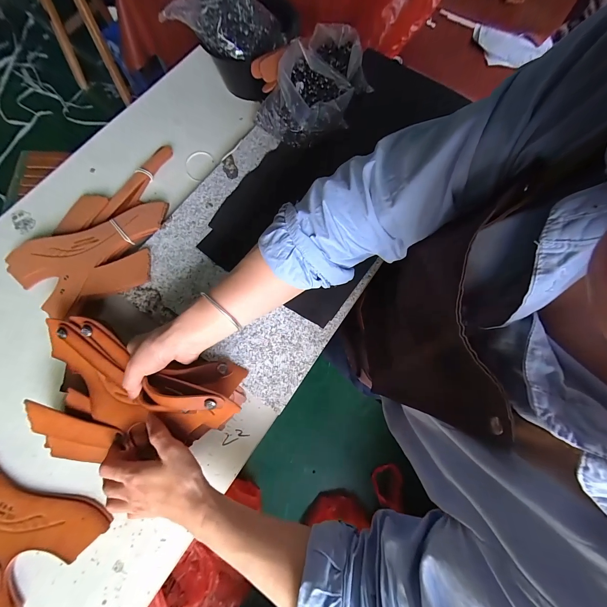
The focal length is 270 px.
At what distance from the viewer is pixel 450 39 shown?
61.6 cm

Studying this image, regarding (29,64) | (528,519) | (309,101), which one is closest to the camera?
(528,519)

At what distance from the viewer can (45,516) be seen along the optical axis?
1.033 ft

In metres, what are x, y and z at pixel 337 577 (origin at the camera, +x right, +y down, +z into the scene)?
(0.030, 0.245, 0.241)

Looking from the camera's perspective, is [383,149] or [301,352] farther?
[301,352]

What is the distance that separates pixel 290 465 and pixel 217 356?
0.852 meters

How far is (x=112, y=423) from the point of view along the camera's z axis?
1.018 feet

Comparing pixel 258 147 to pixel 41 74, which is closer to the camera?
pixel 258 147

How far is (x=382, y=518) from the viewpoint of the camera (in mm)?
286

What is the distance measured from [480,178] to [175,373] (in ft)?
1.108

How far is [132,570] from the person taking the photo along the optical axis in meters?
0.309

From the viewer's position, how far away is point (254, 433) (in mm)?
351

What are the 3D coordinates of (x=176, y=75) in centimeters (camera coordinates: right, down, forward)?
(-20.5, -36.8, 43.3)

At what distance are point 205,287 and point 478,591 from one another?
384mm

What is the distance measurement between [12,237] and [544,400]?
64.3cm

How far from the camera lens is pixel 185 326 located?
0.943 feet

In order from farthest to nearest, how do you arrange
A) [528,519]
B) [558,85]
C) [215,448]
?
[215,448]
[528,519]
[558,85]

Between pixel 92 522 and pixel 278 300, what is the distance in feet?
1.120

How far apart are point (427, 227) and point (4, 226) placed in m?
0.592

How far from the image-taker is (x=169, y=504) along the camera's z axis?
263 millimetres

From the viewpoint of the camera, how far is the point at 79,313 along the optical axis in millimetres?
359

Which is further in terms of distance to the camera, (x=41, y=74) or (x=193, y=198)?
(x=41, y=74)

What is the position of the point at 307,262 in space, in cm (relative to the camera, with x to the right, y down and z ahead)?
(0.4, -4.2, 27.6)
